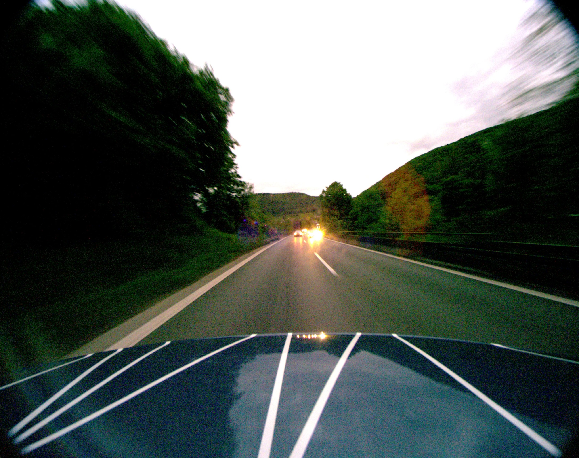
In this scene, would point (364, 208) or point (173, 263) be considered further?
point (364, 208)

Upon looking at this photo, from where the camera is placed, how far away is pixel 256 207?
38.8 meters

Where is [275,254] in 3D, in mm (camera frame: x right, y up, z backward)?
(-1037, -1540, -13762)

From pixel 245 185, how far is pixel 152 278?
3358 cm

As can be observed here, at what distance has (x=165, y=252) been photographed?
11.0m

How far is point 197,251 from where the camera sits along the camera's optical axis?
10.8 metres

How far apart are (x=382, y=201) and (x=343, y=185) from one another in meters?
24.8

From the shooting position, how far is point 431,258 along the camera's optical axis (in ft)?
26.8

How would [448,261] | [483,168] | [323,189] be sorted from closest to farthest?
[448,261] → [483,168] → [323,189]

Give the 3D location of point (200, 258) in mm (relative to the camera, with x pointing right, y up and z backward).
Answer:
(-4658, -1381, -10496)

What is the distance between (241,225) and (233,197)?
5427 mm

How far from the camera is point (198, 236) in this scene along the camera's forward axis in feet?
54.3

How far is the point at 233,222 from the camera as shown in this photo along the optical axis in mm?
30529

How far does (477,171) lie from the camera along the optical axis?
143 ft

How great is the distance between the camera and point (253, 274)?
762cm

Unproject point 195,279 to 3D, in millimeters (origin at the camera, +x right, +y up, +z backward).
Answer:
(-3109, -1564, -6667)

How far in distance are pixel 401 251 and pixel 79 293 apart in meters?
12.3

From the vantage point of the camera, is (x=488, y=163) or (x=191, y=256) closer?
(x=191, y=256)

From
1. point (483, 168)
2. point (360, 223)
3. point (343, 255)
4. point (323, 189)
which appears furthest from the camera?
point (323, 189)

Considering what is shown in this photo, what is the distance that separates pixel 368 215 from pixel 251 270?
4332 cm

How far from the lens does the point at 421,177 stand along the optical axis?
4924 cm

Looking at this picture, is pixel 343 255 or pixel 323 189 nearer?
pixel 343 255

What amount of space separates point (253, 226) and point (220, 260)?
112 ft
